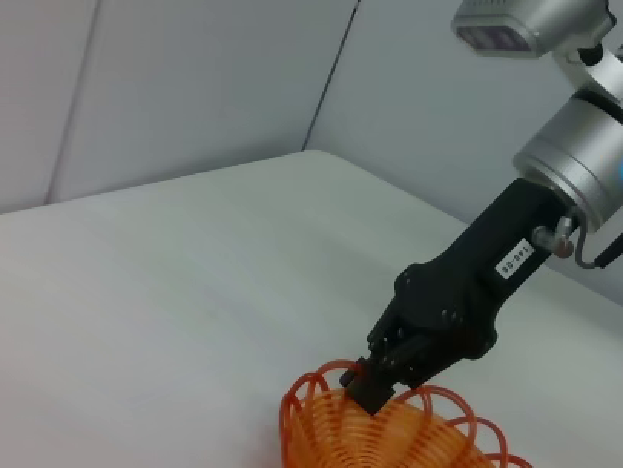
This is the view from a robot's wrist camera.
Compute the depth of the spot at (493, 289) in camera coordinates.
Close to 0.440 m.

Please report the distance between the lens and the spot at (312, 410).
The camera is 0.452 m from the spot at (312, 410).

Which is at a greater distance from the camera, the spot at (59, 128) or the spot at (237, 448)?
The spot at (59, 128) sits farther back.

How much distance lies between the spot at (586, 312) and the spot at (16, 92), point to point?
They're about 0.537 m apart.

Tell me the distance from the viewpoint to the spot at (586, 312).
0.857 m.

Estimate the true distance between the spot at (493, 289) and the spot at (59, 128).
Roughly 0.340 m in a straight line.

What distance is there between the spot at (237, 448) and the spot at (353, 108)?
Just about 0.572 m.

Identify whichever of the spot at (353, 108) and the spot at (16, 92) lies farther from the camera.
The spot at (353, 108), by depth.

